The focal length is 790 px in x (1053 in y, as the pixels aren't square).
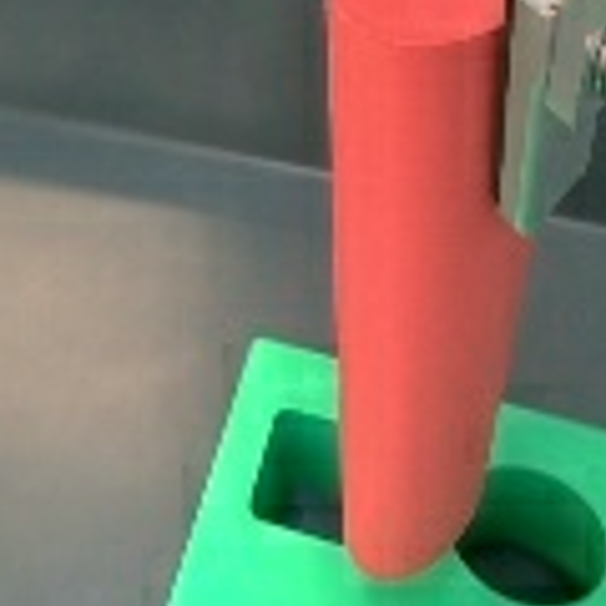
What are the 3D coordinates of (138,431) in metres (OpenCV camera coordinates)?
(-0.071, 0.042, 0.363)

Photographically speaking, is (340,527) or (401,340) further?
(340,527)

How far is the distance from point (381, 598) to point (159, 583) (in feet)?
0.35

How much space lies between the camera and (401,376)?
166 millimetres

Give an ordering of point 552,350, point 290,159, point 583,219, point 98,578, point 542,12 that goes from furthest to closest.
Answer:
point 290,159
point 583,219
point 552,350
point 98,578
point 542,12

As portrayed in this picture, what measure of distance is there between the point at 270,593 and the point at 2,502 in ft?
0.46

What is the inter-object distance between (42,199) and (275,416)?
0.635 feet

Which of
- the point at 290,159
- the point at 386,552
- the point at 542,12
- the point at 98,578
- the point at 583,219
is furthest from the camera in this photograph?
the point at 290,159

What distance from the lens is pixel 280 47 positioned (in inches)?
15.54

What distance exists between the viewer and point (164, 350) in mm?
380

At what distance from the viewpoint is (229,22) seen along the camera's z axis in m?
0.40

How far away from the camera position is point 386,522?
0.683 ft

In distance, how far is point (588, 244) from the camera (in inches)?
15.17

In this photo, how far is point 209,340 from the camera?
0.38 metres

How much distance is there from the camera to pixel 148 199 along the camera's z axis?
42.5 cm

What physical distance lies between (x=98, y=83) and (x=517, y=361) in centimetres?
24.8

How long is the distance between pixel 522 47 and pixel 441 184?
0.02 metres

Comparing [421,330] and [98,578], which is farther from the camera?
[98,578]

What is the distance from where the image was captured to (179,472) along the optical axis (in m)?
0.35

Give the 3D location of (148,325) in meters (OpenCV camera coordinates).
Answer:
(-0.072, 0.008, 0.388)

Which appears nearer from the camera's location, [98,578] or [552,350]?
[98,578]

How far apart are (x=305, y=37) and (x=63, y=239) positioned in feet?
0.48

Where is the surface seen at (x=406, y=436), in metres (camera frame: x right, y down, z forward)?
(0.024, 0.023, 0.181)
